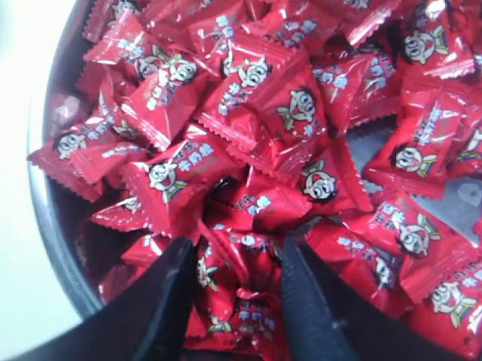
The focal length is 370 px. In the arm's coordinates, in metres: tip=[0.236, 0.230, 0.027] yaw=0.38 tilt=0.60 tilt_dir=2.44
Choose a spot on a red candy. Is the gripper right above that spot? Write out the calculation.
Red candy: pixel (434, 251)
Going straight down, the gripper lands at: (246, 260)
Error right in the picture: about 0.061 m
Error up in the picture: about 0.005 m
Picture right, in the arm's axes = (cos(yaw), sin(yaw)) = (cos(0.38), sin(0.38)) = (0.929, 0.371)
Picture up, in the arm's axes = (-sin(yaw), cos(yaw)) = (-0.371, 0.929)
Move = error right * picture right + error up * picture up = 0.061 * (0.929, 0.371) + 0.005 * (-0.371, 0.929) = (0.055, 0.027) m
Target = tip + move = (0.236, 0.230) + (0.055, 0.027) = (0.291, 0.257) m
Distance to move = sqrt(0.055^2 + 0.027^2) = 0.061 m
Lined up (within 0.02 m)? 0.061 >= 0.02, so no
